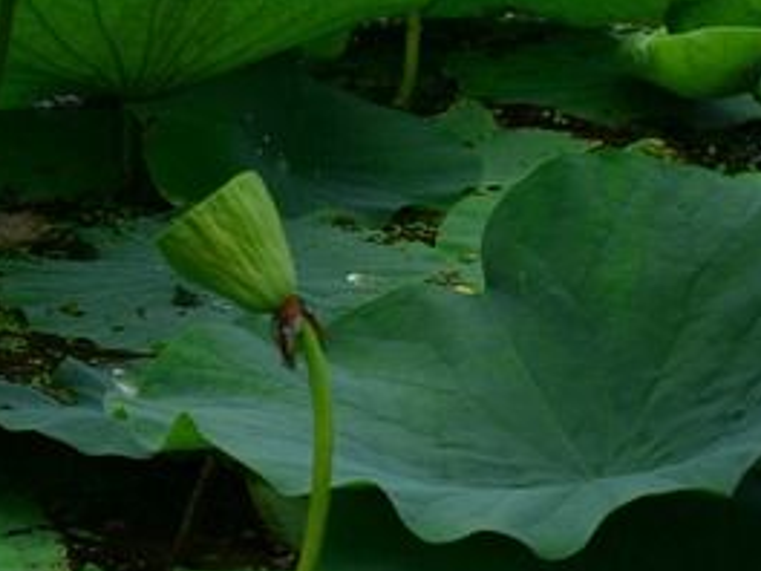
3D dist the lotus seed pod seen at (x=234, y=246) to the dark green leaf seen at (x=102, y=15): 0.74 metres
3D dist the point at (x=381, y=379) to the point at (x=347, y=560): 0.13 metres
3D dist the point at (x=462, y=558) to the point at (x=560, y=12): 0.81 metres
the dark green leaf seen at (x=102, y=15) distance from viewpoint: 2.77 metres
